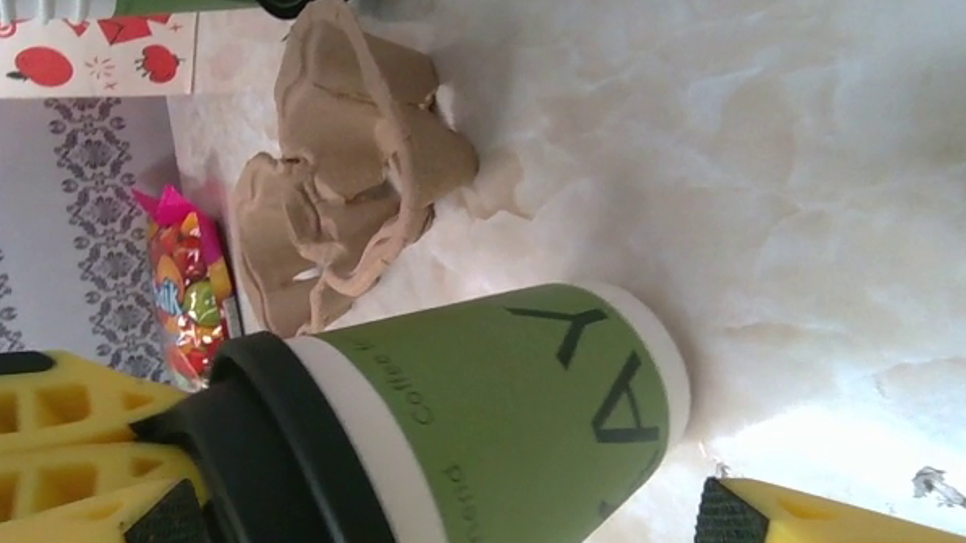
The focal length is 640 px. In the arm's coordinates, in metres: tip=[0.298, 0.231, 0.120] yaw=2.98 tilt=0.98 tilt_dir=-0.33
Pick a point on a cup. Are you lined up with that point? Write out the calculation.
Cup: at (496, 441)
Spot straight below the gripper: (827, 337)
Offset right in the picture ≈ -0.024 m
Offset up in the picture ≈ -0.011 m
Picture right, in the arm's axes = (cos(yaw), sin(yaw)) = (cos(2.98), sin(2.98)) = (-0.987, 0.161)
Picture up, in the arm's axes = (-sin(yaw), cos(yaw)) = (-0.161, -0.987)
Move = offset right · picture right + offset up · picture up = -0.024 · (-0.987, 0.161) + (-0.011) · (-0.161, -0.987) = (0.025, 0.007) m
Goal = tip + move = (0.298, 0.231) + (0.025, 0.007) = (0.323, 0.238) m
Distance to move = √(0.025² + 0.007²) = 0.026 m
Lined up (within 0.02 m)? 0.026 ≥ 0.02, so no
